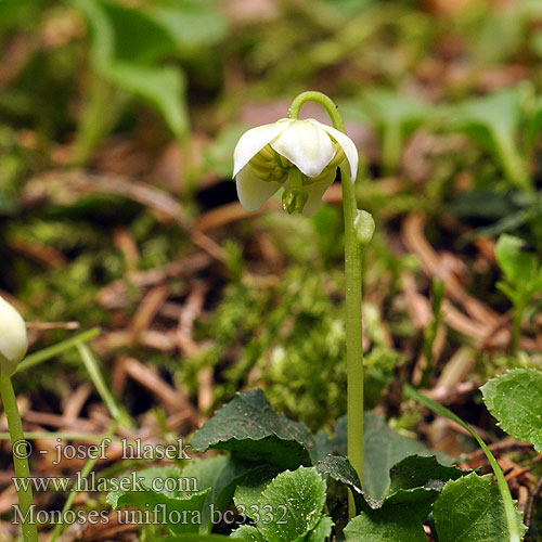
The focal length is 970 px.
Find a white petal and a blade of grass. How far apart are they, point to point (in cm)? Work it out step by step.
White petal: pixel (305, 146), depth ≈ 12.4 cm
Blade of grass: pixel (57, 348), depth ≈ 16.5 cm
Offset in the image plane ≈ 5.0 cm
Depth offset = 16.5 - 12.4 = 4.1 cm
Straight-line distance = √(offset in the image plane² + depth offset²) = √(5.0² + 4.1²) = 6.5 cm
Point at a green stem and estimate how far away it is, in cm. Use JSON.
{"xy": [350, 296], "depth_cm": 12.8}
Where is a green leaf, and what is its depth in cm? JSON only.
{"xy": [256, 433], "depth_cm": 13.0}
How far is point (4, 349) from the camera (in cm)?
11.7
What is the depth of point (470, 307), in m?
0.19
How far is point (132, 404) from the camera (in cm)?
18.8
